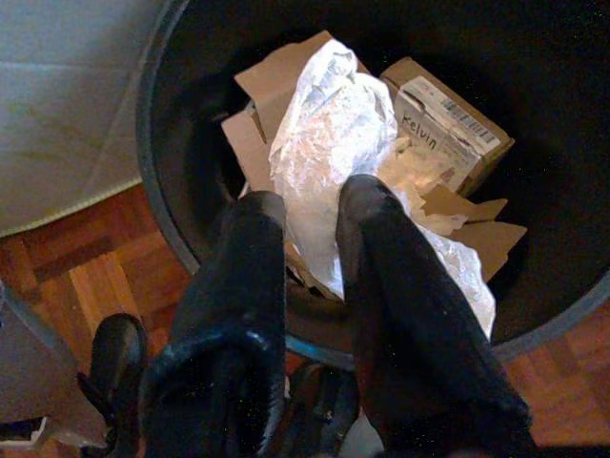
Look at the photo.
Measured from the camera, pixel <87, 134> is 0.338 meters away.
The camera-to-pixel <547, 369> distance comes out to 0.499 meters.
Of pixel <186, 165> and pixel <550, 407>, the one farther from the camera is pixel <550, 407>.
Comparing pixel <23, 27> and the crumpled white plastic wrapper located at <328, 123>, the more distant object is pixel <23, 27>.
